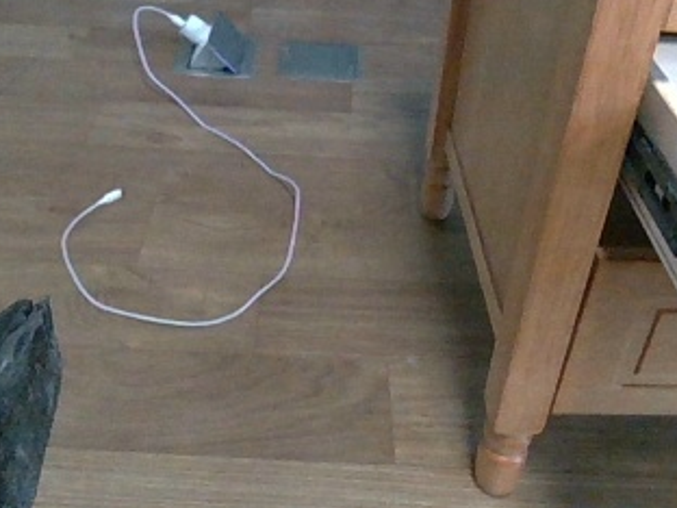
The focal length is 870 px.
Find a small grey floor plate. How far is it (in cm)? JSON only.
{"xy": [304, 61], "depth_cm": 133.3}
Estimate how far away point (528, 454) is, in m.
0.727
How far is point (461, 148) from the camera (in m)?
0.858
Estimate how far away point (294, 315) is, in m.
0.869
